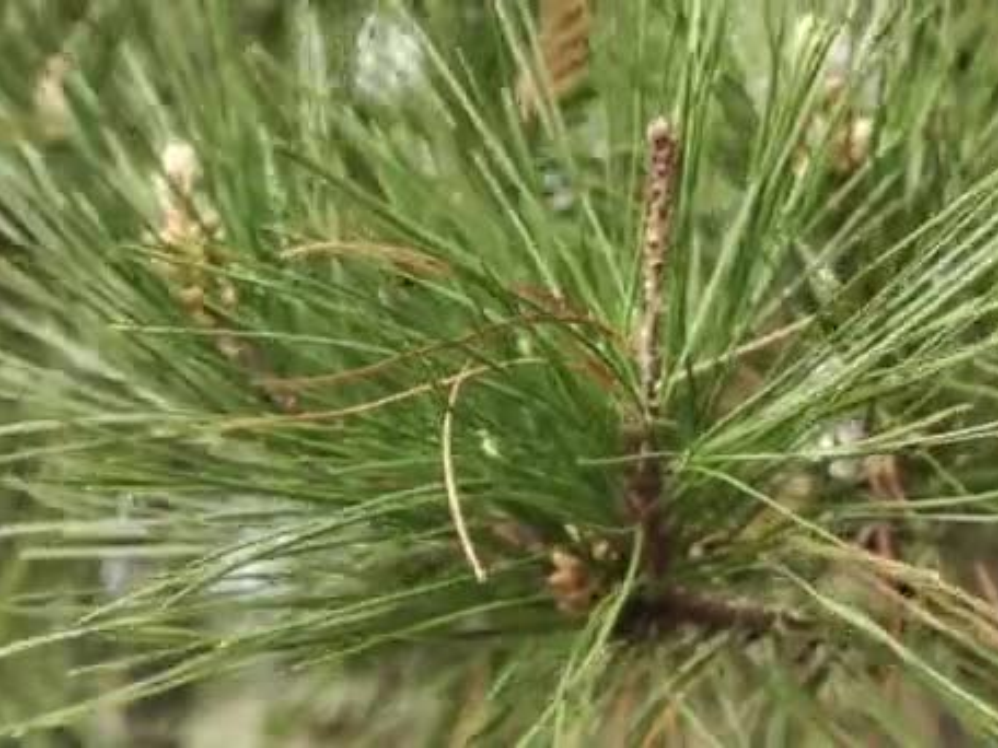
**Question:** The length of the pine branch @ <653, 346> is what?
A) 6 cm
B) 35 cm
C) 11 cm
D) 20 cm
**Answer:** C)

